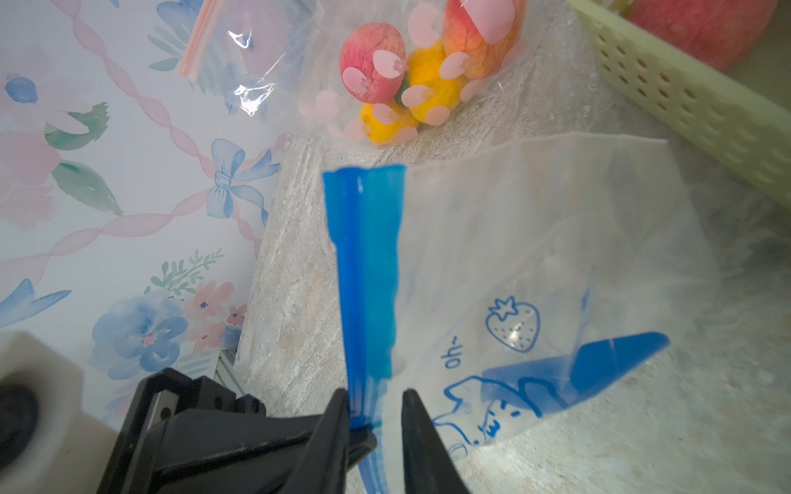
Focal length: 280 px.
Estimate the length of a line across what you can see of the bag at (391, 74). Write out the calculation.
Real span ≈ 19.7 cm
Edge pixels: (303, 74), (511, 74)
Apparent span = 511 − 303 = 208 px
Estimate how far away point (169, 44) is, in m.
0.453
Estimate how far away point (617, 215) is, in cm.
19.5
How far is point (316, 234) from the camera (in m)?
0.429
